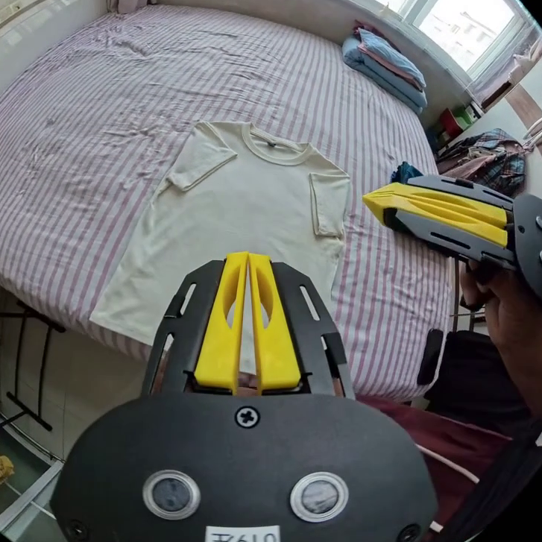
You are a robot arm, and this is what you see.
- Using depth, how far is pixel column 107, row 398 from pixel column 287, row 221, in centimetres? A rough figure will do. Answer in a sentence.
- The distance separating pixel column 107, row 398 and pixel column 287, row 221 is roughly 123 cm.
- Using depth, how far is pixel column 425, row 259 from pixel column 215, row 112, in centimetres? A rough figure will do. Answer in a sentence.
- The distance separating pixel column 425, row 259 and pixel column 215, row 112 is roughly 91 cm.
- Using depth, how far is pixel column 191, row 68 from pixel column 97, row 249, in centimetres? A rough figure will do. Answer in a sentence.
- The distance separating pixel column 191, row 68 and pixel column 97, row 249 is roughly 81 cm.
